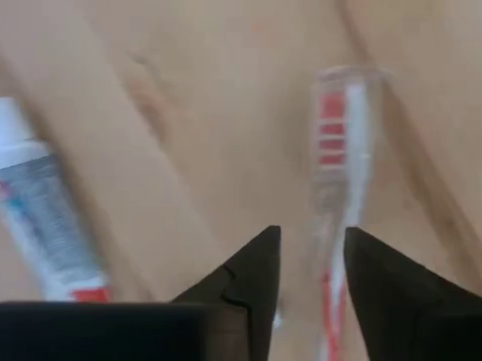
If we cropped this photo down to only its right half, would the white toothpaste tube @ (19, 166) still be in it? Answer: no
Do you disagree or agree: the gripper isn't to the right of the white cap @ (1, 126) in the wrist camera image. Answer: disagree
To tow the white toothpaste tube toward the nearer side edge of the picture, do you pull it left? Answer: yes
